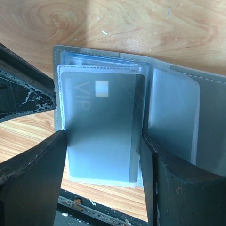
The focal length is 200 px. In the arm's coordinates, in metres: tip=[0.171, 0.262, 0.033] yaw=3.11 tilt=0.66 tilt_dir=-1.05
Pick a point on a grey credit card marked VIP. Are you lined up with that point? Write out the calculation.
Grey credit card marked VIP: at (101, 127)
Where the gripper would land, going straight down: (102, 136)
Gap right in the picture ≈ 0.003 m
Gap up in the picture ≈ 0.009 m
Picture right, in the arm's axes = (cos(yaw), sin(yaw)) = (cos(3.11), sin(3.11)) = (-1.000, 0.032)
Picture up, in the arm's axes = (-sin(yaw), cos(yaw)) = (-0.032, -1.000)
Move = gap right · picture right + gap up · picture up = 0.003 · (-1.000, 0.032) + 0.009 · (-0.032, -1.000) = (-0.003, -0.009) m
Target = tip + move = (0.171, 0.262) + (-0.003, -0.009) = (0.168, 0.253) m
Distance to move = √((-0.003)² + (-0.009)²) = 0.009 m
Lined up (within 0.02 m)? 0.009 < 0.02, so yes
